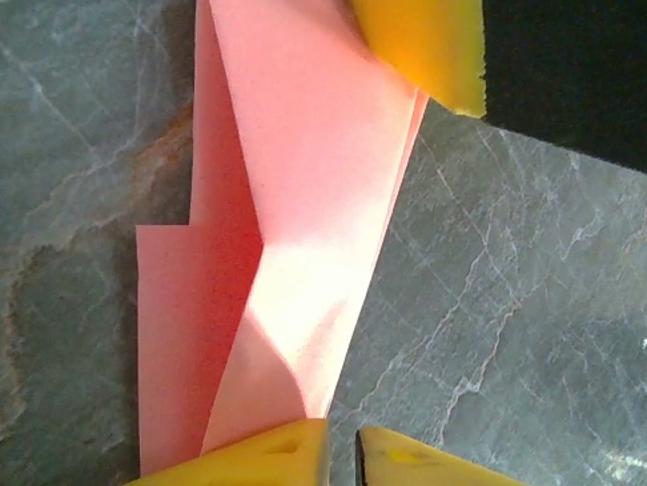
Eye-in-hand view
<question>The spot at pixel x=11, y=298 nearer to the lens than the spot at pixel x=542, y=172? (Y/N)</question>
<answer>Y</answer>
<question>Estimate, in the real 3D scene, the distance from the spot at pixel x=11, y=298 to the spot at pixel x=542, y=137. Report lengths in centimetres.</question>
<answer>8.3</answer>
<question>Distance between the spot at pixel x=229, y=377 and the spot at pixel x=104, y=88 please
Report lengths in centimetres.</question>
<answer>4.9</answer>
